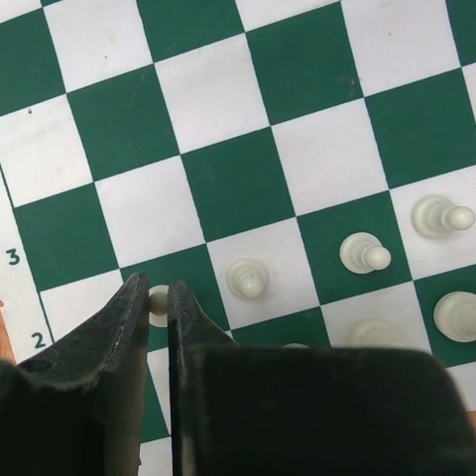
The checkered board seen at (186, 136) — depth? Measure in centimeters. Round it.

17 cm.

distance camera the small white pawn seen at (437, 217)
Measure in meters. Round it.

0.16 m.

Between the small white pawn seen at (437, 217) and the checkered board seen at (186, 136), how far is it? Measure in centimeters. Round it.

10 cm.

